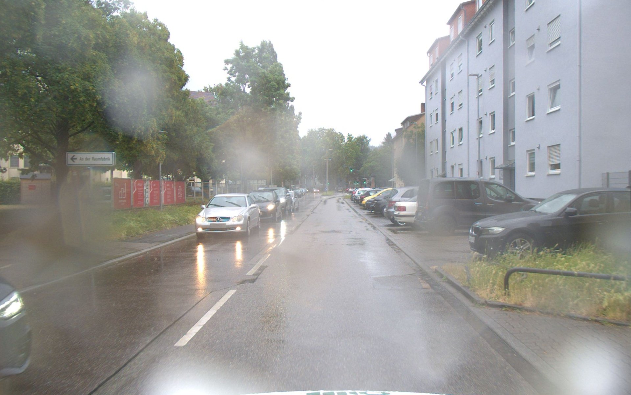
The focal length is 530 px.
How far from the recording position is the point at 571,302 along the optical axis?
21.2 ft

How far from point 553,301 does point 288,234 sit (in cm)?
1088

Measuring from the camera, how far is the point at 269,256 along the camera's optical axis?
1160 cm

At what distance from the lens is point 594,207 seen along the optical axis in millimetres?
11379

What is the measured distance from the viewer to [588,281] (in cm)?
680

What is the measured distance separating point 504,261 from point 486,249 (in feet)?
3.62

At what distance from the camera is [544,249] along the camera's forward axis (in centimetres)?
862

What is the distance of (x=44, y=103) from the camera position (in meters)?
15.7

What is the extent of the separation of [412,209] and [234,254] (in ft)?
21.9

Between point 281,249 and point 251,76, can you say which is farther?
point 251,76

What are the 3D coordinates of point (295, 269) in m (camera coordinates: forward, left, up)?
(9.82, 0.46, -1.32)

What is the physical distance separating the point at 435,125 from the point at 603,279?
46.7 m

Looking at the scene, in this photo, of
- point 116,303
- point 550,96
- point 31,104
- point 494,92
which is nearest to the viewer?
point 31,104

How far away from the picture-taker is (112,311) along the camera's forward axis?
55.0 feet

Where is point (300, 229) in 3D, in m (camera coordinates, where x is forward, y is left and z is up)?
(18.75, 0.70, -1.18)

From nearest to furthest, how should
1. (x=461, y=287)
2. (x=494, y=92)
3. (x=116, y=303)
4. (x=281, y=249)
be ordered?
1. (x=461, y=287)
2. (x=281, y=249)
3. (x=116, y=303)
4. (x=494, y=92)

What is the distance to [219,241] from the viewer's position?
16912 mm

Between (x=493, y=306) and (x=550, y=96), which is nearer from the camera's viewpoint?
(x=493, y=306)

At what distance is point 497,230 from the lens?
10525mm

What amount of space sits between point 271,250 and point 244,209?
527 centimetres

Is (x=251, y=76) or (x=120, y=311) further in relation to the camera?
(x=251, y=76)

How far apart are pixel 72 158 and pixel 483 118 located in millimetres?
27057

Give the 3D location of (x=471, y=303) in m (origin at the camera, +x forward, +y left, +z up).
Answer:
(6.81, -1.94, -1.34)
